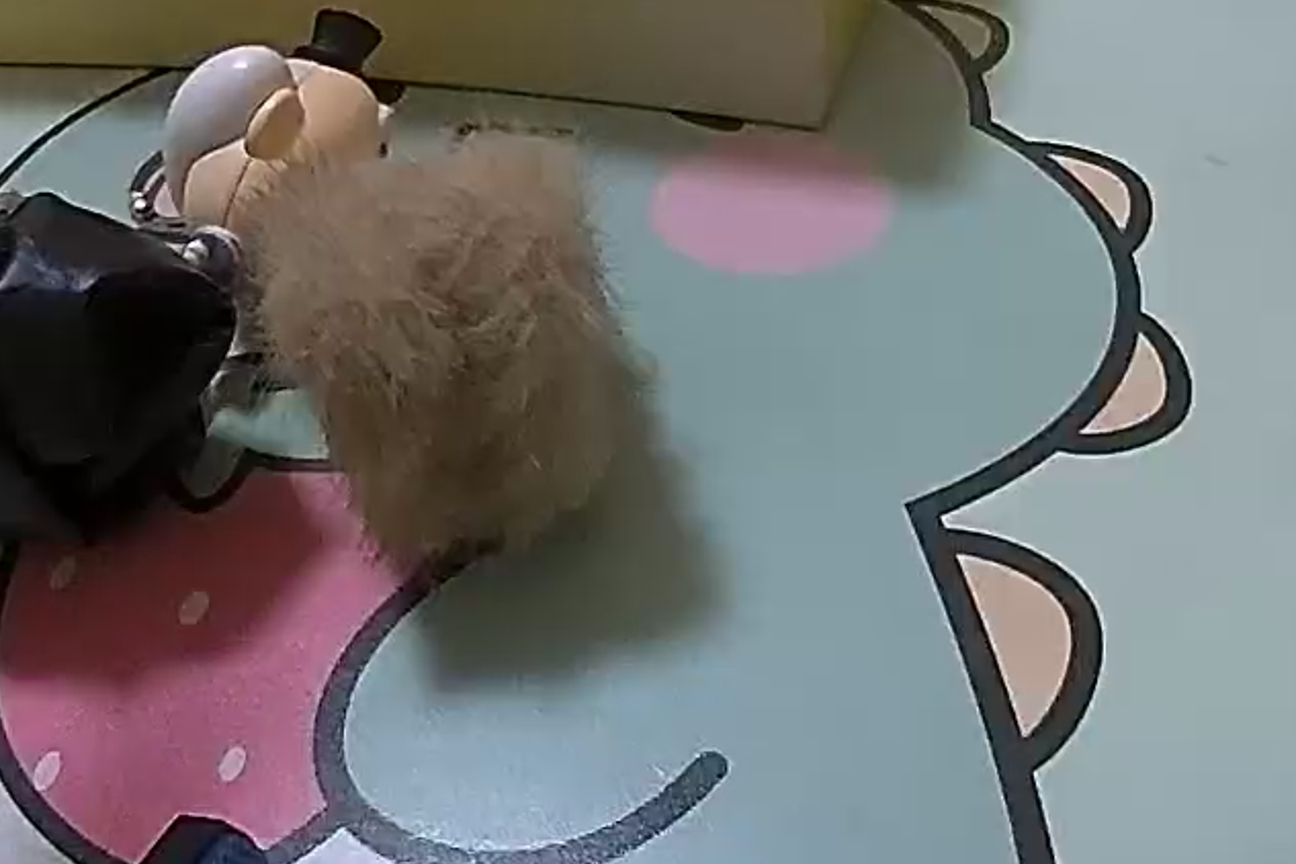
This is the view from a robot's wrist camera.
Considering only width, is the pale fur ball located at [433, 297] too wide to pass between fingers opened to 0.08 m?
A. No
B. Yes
A

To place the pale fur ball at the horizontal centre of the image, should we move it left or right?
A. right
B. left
A

